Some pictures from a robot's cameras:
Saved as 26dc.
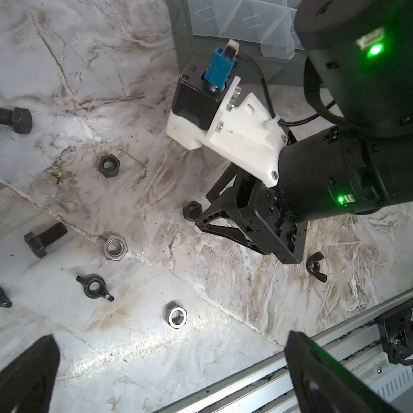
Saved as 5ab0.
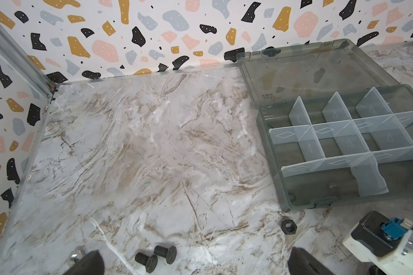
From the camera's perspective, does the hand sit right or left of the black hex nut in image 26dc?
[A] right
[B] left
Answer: A
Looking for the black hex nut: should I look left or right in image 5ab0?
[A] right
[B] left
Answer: A
